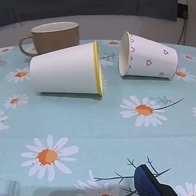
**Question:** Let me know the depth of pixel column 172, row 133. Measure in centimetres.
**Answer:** 19.1 centimetres

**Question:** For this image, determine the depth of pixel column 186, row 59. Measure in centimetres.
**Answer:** 39.5 centimetres

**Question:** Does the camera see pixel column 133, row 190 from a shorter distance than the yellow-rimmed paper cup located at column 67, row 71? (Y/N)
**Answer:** Y

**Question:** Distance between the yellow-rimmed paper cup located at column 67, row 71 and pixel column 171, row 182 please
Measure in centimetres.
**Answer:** 16.7 centimetres

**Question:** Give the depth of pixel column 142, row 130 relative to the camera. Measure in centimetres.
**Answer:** 19.3 centimetres

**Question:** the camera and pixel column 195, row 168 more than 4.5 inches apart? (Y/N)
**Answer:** Y

